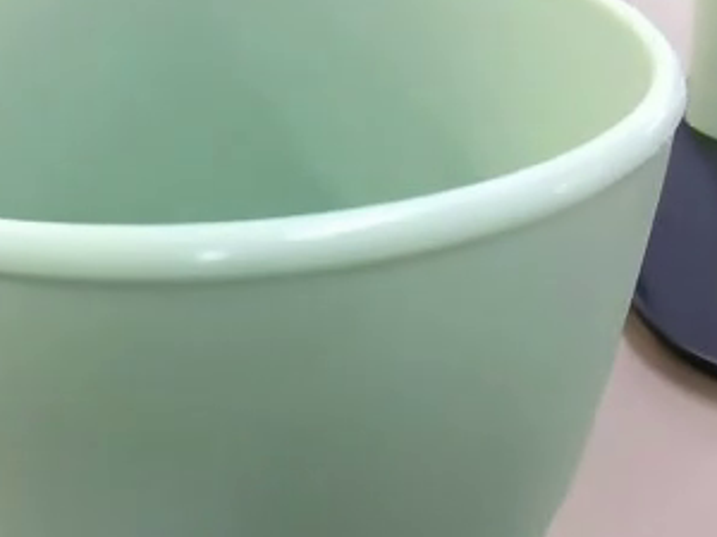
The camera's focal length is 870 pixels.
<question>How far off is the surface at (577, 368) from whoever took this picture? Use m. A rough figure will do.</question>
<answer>0.07 m.</answer>
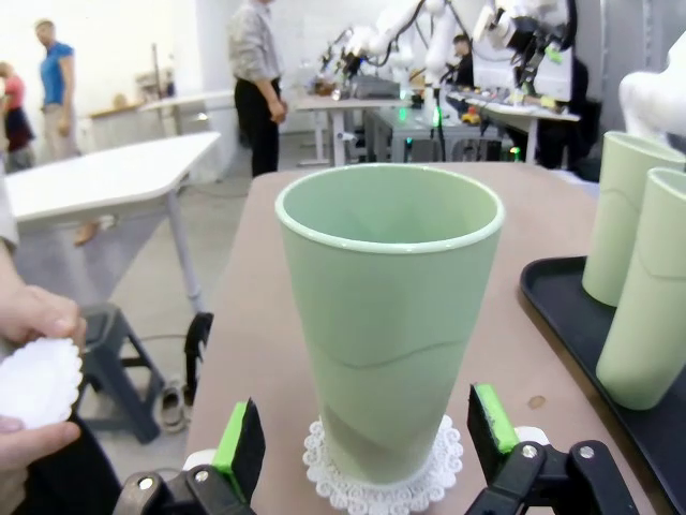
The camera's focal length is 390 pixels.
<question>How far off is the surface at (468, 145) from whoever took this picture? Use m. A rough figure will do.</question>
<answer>2.09 m.</answer>
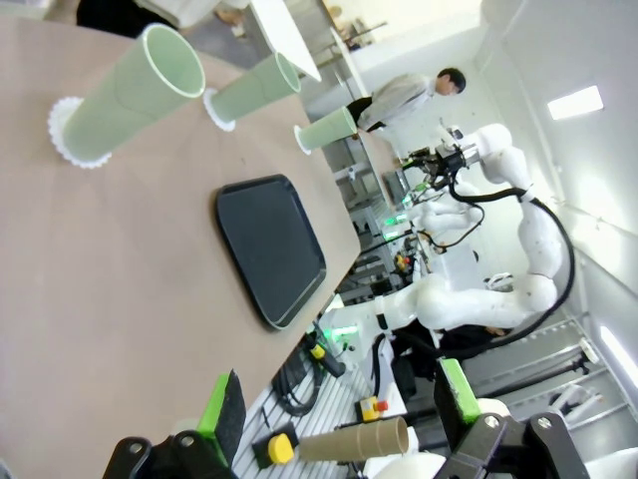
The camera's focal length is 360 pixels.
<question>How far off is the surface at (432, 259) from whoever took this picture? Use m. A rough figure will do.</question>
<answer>2.76 m.</answer>
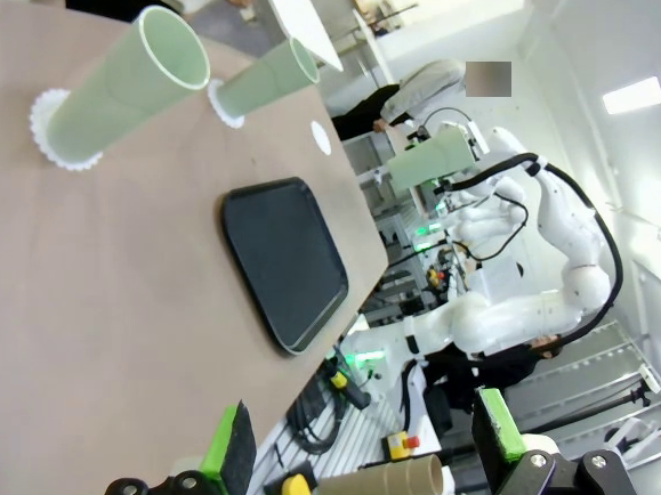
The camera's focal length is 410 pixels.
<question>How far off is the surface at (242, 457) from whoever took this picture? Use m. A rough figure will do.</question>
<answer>0.12 m.</answer>
